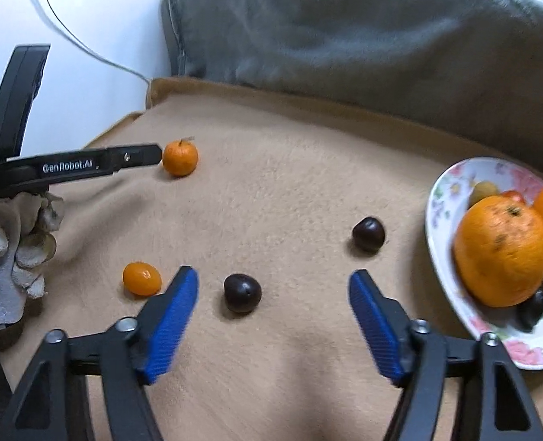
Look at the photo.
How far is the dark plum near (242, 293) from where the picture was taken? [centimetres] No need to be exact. ~15cm
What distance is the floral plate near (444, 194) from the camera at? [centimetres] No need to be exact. ~16cm
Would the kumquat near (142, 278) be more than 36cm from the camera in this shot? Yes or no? no
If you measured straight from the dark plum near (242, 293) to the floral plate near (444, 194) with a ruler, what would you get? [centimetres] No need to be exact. ~16cm
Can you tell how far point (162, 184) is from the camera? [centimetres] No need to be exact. ~25cm
